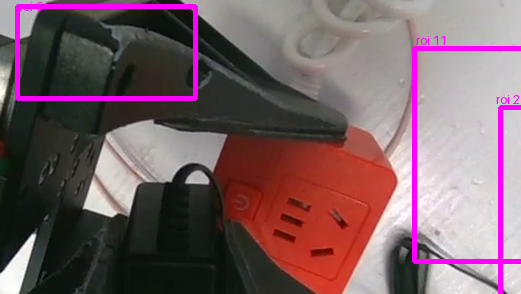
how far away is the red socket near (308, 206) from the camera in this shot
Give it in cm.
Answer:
19 cm
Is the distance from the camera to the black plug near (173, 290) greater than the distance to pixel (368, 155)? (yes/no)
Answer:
no
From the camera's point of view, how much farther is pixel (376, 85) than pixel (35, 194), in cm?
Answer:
15 cm
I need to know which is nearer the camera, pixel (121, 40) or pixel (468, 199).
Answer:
pixel (121, 40)
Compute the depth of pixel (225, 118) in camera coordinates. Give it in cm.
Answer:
14 cm
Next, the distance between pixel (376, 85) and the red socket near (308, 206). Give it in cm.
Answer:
11 cm
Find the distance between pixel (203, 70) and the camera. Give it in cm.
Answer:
13 cm
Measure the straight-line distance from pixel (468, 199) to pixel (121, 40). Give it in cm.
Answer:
22 cm
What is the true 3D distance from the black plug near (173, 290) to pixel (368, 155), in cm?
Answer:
10 cm
